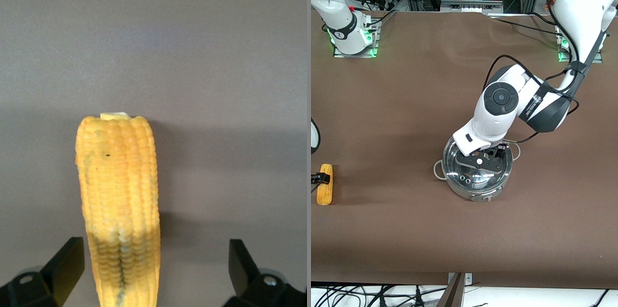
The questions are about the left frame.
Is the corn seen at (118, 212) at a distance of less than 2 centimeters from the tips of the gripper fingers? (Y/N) N
